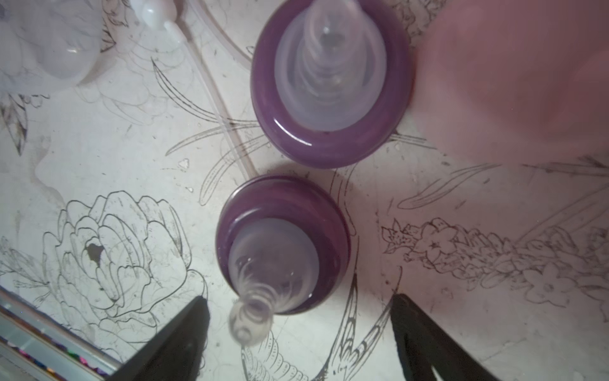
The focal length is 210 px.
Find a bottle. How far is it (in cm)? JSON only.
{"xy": [358, 98], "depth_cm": 7.6}
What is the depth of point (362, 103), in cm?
7.6
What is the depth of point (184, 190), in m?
0.127
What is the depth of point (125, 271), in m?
0.146
